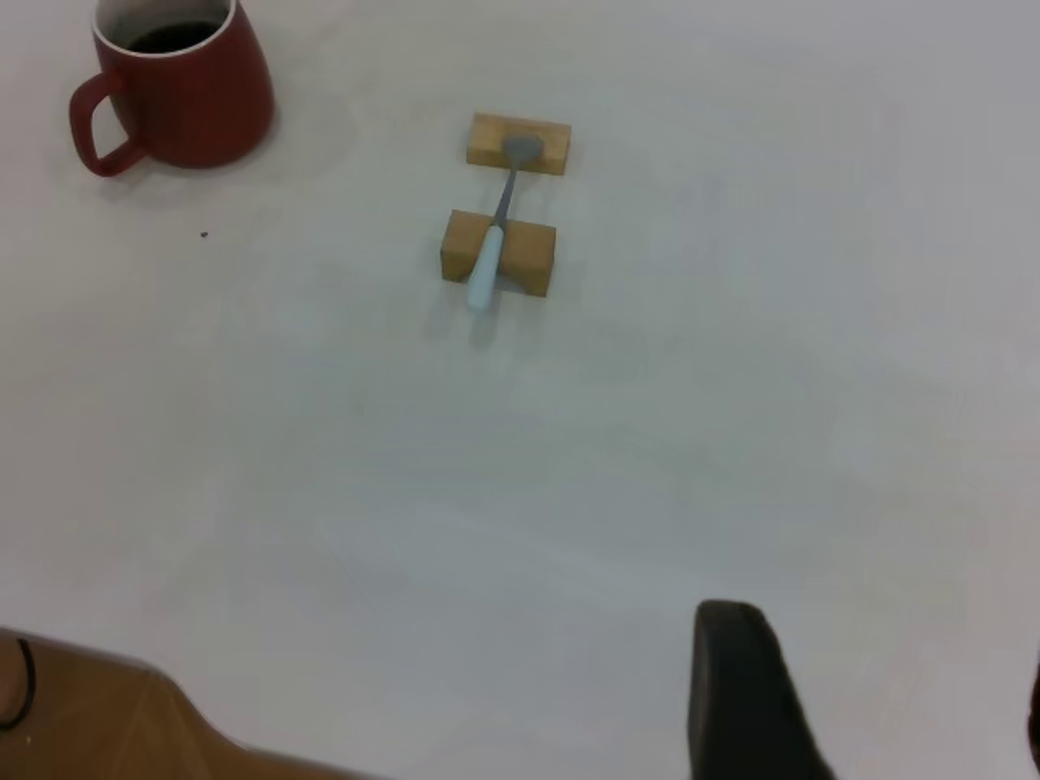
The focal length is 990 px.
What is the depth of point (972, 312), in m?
0.566
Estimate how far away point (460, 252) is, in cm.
54.7
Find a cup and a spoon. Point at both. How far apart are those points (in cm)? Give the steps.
Cup: at (171, 91), depth: about 54.7 cm
Spoon: at (491, 262), depth: about 53.3 cm
Gap across the image: about 20.0 cm
Depth gap = 54.7 - 53.3 = 1.4 cm
Total distance = sqrt(gap across the image^2 + depth gap^2) = sqrt(20.0^2 + 1.4^2) = 20.0 cm
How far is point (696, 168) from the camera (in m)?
0.612
